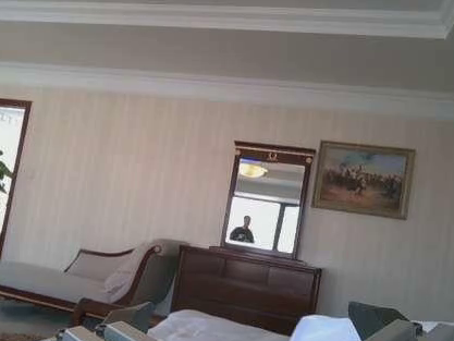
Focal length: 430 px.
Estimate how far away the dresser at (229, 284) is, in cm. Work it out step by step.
Real size ≈ 112.5 cm
Edges: (178, 274), (315, 303)
Size in pixels = sqrt((315 - 178)^2 + (303 - 274)^2) = 140 px
Depth = focal length * real size / size in pixels = 430 * 112.5 / 140 = 345.5 cm
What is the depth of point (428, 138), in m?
3.649
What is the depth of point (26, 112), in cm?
458.8
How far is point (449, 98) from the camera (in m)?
3.627
